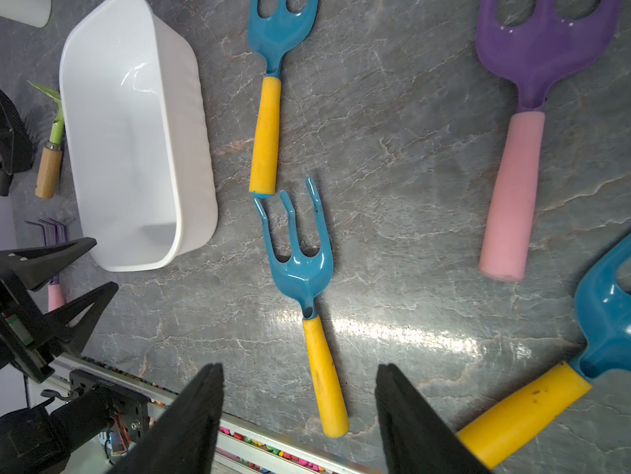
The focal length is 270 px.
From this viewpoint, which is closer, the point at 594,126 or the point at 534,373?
the point at 594,126

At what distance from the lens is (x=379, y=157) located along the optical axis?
8.86 inches

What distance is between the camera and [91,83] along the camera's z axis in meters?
0.29

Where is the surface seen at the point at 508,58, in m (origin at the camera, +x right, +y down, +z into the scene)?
(0.126, -0.109, 0.182)

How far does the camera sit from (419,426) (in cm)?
7.0

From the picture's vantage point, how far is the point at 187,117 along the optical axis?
24.5cm

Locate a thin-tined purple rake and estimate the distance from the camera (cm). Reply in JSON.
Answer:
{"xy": [53, 229], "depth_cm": 42.8}

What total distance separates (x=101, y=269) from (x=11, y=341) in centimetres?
21.6

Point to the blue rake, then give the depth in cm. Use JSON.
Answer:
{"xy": [299, 267], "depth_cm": 25.1}

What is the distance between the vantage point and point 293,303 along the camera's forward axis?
0.888 ft

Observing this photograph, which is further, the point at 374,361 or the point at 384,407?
the point at 374,361

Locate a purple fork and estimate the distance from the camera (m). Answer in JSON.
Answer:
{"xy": [519, 172], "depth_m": 0.179}

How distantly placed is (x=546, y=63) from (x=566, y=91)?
23 mm

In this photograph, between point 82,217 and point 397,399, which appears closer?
point 397,399

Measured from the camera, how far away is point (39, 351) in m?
0.21

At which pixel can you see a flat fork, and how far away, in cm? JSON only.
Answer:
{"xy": [266, 123], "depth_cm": 23.8}

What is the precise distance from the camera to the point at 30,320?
20.7 cm

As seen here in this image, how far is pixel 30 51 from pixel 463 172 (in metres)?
0.67

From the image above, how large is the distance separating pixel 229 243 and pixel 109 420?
0.35m

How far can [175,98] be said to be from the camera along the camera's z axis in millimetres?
229

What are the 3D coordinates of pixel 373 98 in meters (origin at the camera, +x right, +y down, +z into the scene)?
(0.047, -0.106, 0.222)

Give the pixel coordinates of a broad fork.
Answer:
(621,320)
